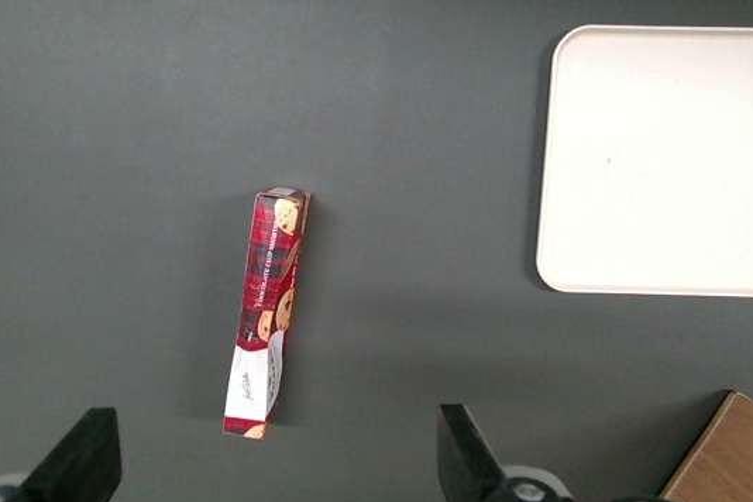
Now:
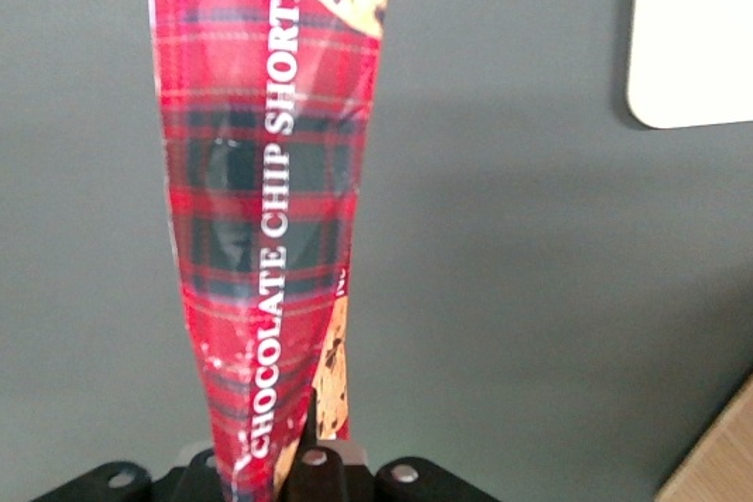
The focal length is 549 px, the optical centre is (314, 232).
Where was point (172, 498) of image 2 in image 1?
on the gripper
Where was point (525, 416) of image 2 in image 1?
out of view
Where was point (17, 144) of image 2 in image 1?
[16, 239]
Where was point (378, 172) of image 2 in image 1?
[328, 301]
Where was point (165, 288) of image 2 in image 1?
[124, 383]
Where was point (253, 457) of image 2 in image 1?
moved
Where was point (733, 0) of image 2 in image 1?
[614, 200]
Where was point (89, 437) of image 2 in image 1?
out of view
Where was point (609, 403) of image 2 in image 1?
out of view
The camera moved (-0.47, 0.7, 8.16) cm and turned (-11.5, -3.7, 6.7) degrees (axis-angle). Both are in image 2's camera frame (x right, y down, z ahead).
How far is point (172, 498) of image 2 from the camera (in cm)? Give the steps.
Match in image 1: it moves with the camera, so can't triangulate
Depth ≈ 10.3 cm
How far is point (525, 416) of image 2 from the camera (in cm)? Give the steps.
Match in image 1: out of view, so can't triangulate
Depth ≈ 59.0 cm
